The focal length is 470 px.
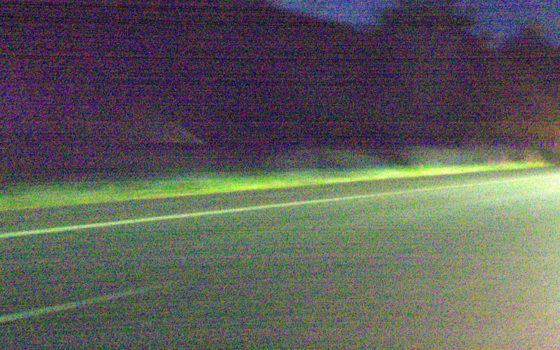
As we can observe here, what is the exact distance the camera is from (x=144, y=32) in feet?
61.4

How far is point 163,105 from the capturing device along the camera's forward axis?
16.6 m

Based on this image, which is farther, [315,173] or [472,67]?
[472,67]

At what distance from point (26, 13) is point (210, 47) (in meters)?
6.27

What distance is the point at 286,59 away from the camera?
831 inches

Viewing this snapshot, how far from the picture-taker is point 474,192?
11.9m

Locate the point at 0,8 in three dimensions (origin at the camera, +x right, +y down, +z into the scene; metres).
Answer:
(-9.53, -5.55, 17.04)

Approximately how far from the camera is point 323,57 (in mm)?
23910

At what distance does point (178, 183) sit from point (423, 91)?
16597 millimetres

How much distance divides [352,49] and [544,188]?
14.6 meters

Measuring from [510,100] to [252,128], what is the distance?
21.0 metres

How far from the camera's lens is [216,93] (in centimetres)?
1848

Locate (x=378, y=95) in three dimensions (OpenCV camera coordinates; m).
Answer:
(5.58, -4.30, 25.59)

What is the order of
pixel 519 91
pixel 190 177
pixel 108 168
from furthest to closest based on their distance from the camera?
1. pixel 519 91
2. pixel 190 177
3. pixel 108 168

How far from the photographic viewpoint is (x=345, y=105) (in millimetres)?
23250

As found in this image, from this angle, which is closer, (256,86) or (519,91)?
(256,86)

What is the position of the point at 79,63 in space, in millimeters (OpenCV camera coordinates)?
(-6879, -3759, 16968)

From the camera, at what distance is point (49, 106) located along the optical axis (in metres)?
15.7

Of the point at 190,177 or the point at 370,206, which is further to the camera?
the point at 190,177

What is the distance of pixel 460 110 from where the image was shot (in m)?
28.7

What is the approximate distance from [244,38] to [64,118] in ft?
27.6

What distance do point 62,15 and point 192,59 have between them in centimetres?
475

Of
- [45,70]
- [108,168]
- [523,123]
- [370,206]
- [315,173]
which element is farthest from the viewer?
[523,123]
